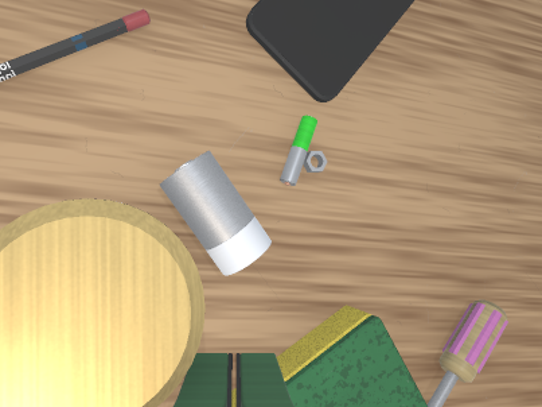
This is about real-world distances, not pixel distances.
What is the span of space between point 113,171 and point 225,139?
68 millimetres

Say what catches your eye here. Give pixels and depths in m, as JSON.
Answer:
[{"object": "nut", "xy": [319, 158], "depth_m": 0.248}, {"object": "sponge", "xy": [351, 390], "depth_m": 0.213}, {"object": "battery", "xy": [217, 213], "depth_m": 0.192}, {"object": "screwdriver", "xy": [464, 355], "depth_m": 0.260}, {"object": "pencil", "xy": [20, 65], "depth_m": 0.185}, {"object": "can", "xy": [77, 320], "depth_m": 0.078}]

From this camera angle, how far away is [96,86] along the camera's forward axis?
205mm

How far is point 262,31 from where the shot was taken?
0.233 m

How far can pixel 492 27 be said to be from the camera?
31.1cm

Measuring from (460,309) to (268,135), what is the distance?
7.38 inches

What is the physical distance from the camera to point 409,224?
0.899 feet

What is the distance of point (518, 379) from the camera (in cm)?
30.2

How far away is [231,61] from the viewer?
0.234m

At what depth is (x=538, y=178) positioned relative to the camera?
32.0cm

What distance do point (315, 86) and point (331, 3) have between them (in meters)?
0.058

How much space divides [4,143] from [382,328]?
0.228 m

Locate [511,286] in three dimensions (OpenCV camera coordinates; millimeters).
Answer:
(181, 63, 304)

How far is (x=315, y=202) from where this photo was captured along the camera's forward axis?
0.249m

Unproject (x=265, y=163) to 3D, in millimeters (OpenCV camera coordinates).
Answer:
(-4, -25, 238)
